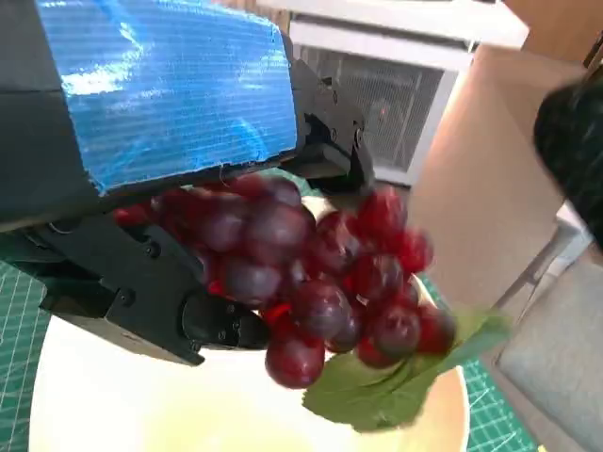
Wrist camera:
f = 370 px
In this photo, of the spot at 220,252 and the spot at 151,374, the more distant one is the spot at 151,374.
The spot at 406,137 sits one hundred fifty-five centimetres from the camera.
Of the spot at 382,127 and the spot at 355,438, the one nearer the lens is the spot at 355,438.
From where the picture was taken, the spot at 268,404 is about twenty-four centimetres away.
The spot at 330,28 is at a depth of one hundred nine centimetres.
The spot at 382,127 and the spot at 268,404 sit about one hundred forty-five centimetres from each other.
